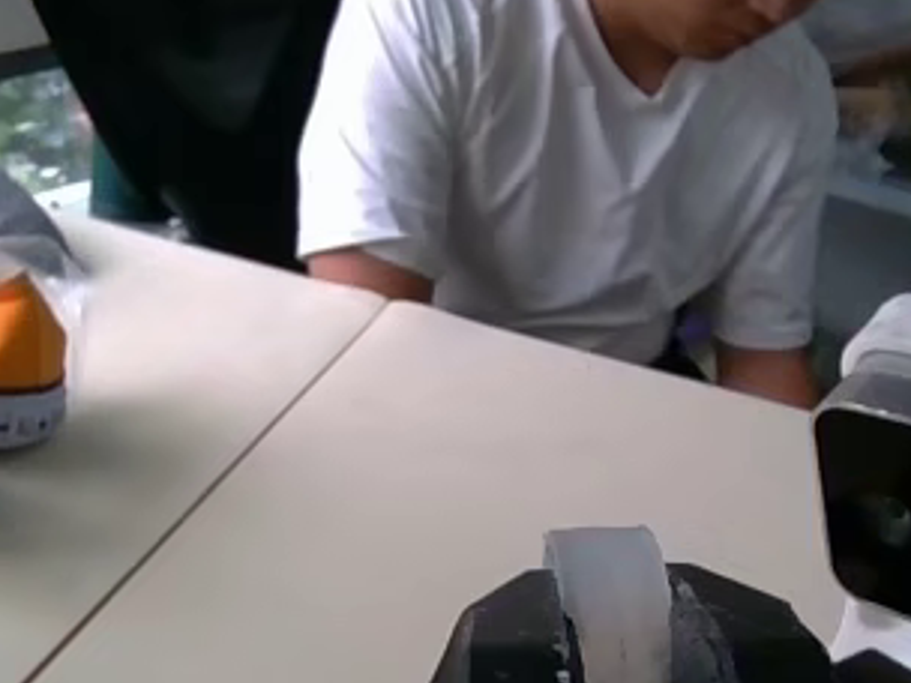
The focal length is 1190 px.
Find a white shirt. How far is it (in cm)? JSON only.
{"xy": [483, 151], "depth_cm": 93.2}
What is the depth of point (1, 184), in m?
0.682
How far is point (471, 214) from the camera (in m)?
0.959
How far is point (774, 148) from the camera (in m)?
1.003
